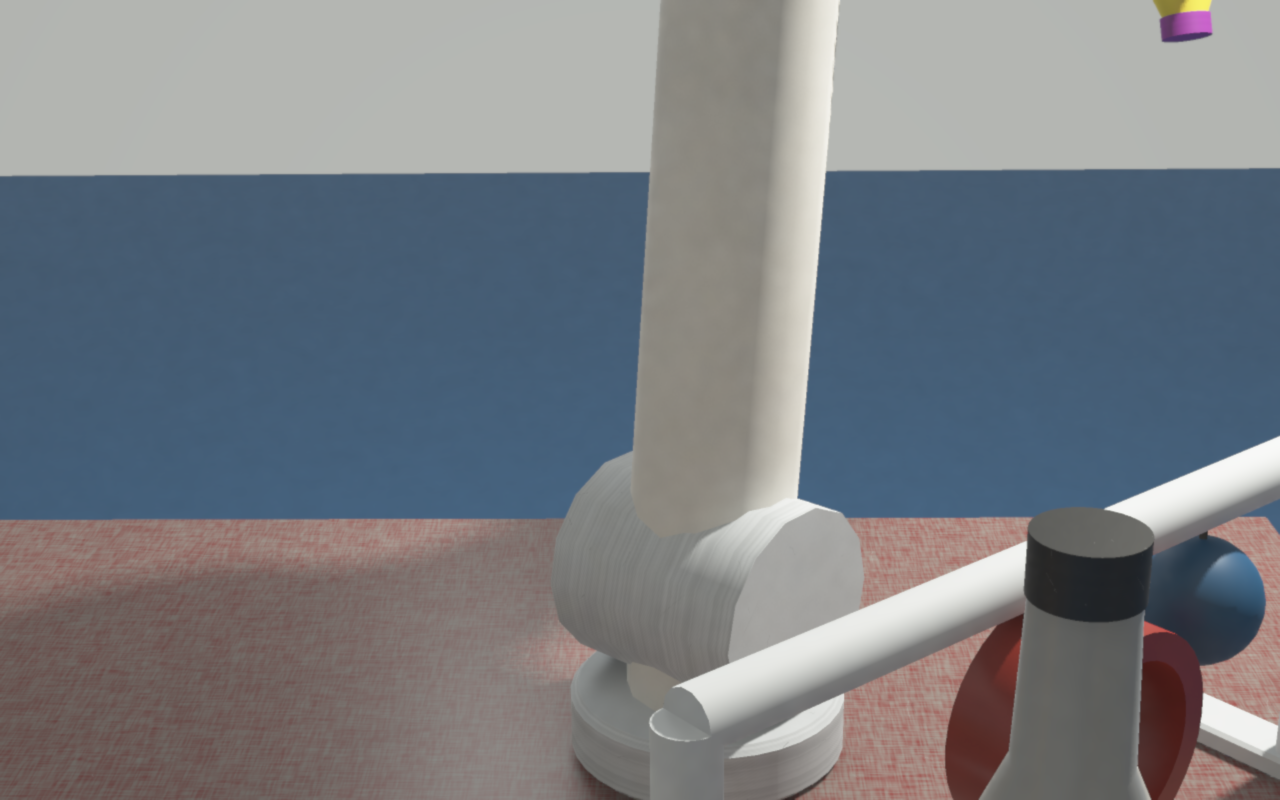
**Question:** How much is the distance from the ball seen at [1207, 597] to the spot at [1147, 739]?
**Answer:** around 7.0 cm

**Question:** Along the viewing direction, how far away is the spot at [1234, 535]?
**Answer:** around 117.1 cm

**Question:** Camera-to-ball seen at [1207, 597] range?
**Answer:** around 77.3 cm

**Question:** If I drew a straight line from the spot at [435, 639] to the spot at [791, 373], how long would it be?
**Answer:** around 30.6 cm

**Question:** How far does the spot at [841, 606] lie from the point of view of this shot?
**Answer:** around 90.1 cm

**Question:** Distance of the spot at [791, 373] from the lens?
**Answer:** around 85.6 cm

